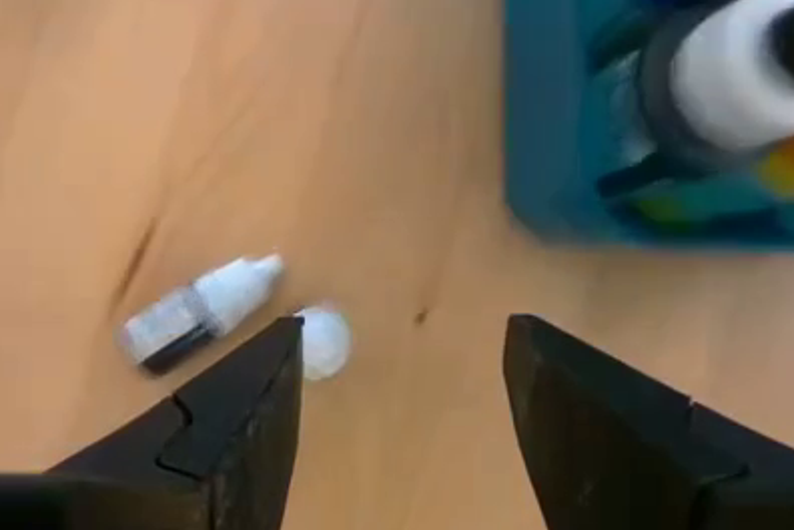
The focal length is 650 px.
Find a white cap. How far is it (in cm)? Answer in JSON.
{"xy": [325, 344], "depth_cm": 19.7}
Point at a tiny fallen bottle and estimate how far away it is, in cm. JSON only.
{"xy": [197, 310], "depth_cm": 18.3}
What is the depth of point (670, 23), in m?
0.15
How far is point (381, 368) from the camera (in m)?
0.20
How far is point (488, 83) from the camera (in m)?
0.22
